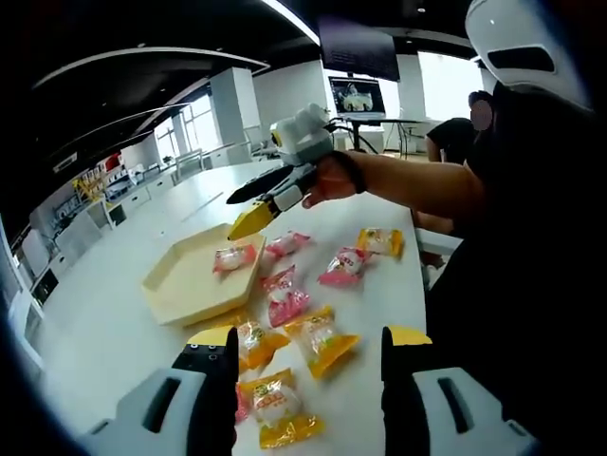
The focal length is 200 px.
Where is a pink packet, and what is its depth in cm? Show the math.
Location: (344, 270)
Endpoints: (331, 261), (360, 275)
Apparent size = √((360 − 331)² + (275 − 261)²) = 32 px
Actual size ≈ 3.9 cm
Depth = focal length × actual size ÷ apparent size = 200 × 3.9 ÷ 32 = 24.4 cm
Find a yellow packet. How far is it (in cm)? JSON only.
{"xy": [275, 403], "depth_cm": 10.8}
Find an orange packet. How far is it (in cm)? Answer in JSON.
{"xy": [380, 241], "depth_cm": 25.8}
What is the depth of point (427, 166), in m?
0.268
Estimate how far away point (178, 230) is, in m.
0.440
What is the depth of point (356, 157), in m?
0.280
